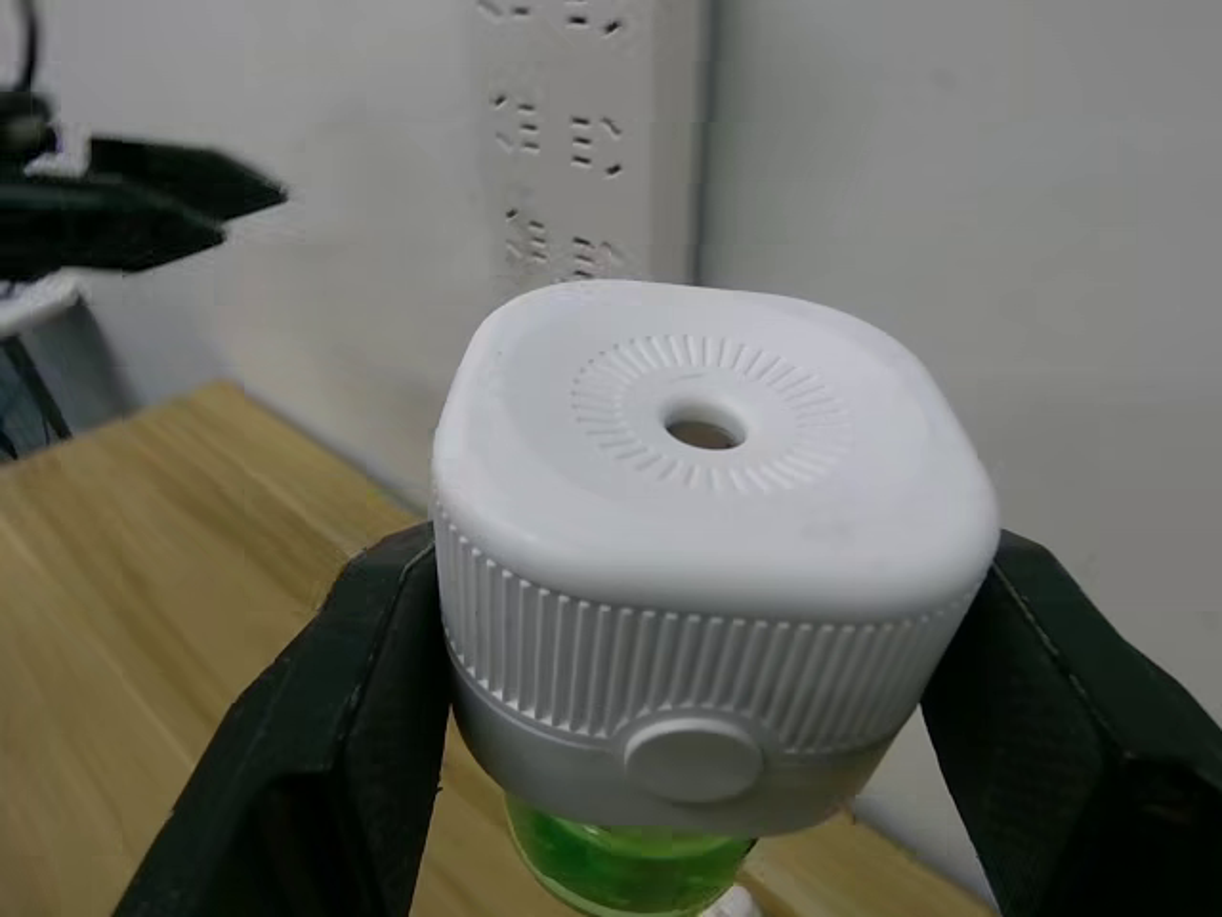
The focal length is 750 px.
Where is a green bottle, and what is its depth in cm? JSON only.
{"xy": [621, 870], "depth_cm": 9.0}
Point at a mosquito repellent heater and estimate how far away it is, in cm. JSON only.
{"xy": [707, 575], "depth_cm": 6.1}
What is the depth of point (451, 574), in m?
0.07
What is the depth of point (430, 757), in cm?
7.9
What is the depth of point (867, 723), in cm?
7.2
